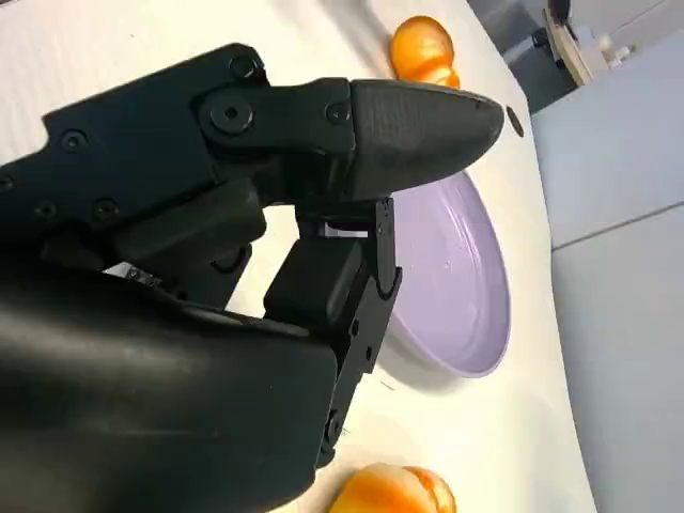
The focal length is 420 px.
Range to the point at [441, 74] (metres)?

0.398 m

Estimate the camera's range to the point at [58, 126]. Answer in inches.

2.5 in

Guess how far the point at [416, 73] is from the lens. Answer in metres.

0.394 m

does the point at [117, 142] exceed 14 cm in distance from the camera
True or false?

False

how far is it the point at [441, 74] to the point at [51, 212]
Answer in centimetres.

40.2 cm

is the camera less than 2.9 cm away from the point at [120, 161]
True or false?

False

